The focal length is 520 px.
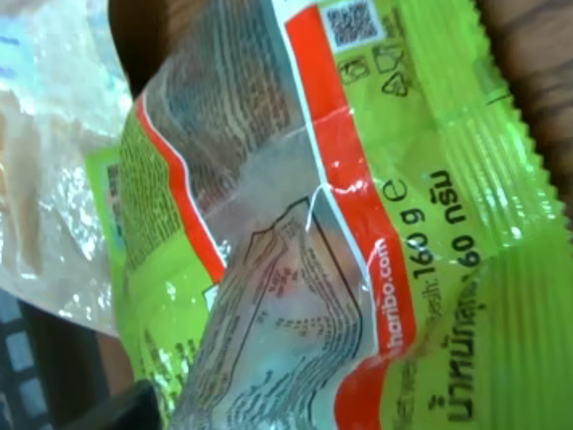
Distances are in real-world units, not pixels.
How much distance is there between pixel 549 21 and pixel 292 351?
8.0 cm

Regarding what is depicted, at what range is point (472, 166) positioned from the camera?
9.1 centimetres

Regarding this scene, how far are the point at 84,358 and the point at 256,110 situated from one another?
37.0 cm

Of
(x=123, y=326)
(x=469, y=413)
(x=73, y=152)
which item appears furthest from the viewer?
(x=73, y=152)

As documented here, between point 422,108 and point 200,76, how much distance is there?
64 mm

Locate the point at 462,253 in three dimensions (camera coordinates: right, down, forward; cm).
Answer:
(3.1, 0.7, 8.9)

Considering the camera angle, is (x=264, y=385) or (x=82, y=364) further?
(x=82, y=364)

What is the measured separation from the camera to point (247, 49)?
11.9cm

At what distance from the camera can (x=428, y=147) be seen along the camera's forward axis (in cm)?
9.4

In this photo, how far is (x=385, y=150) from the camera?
0.312 ft

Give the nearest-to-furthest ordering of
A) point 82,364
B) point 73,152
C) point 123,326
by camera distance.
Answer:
point 123,326 < point 73,152 < point 82,364

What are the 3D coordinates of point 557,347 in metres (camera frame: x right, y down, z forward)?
(0.037, 0.018, 0.068)

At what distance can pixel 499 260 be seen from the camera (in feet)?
0.278

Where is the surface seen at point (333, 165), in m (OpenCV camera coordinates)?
(0.009, -0.010, 0.100)

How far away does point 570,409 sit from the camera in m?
0.062

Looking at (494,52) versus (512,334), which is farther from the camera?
(494,52)

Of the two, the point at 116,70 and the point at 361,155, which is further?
the point at 116,70

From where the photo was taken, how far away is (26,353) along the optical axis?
39.8 centimetres

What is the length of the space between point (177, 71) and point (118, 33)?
0.128 meters

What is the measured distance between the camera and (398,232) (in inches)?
3.68

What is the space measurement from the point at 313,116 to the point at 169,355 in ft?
0.325

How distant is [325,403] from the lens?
0.265 ft

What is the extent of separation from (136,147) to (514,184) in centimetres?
12.7
